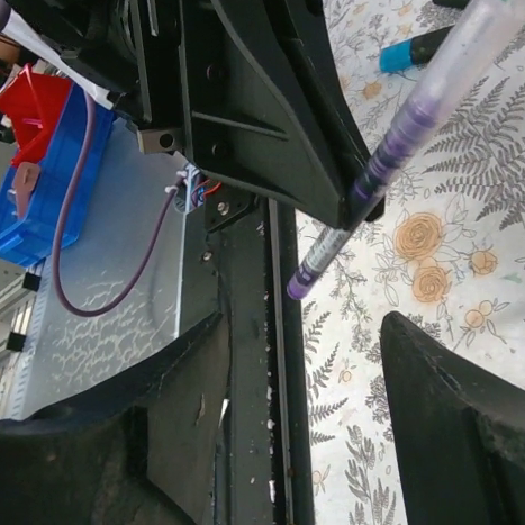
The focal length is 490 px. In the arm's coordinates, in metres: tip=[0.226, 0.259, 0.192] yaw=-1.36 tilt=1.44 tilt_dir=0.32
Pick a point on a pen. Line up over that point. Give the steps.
Pen: at (512, 12)
Going straight down, the gripper lands at: (510, 421)
Gap right in the image ~ 0.083 m
Gap up in the image ~ 0.032 m
Image right, in the arm's axes = (cos(yaw), sin(yaw)) = (cos(-1.36), sin(-1.36)) = (0.209, -0.978)
Image up, in the arm's axes = (-sin(yaw), cos(yaw)) = (0.978, 0.209)
Move = gap right * image right + gap up * image up = 0.083 * (0.209, -0.978) + 0.032 * (0.978, 0.209) = (0.049, -0.074) m
Goal = tip + move = (0.226, 0.259) + (0.049, -0.074) = (0.275, 0.185) m
Distance to move = sqrt(0.049**2 + (-0.074)**2) = 0.089 m
Lined up already (within 0.02 m)? 0.089 >= 0.02, so no
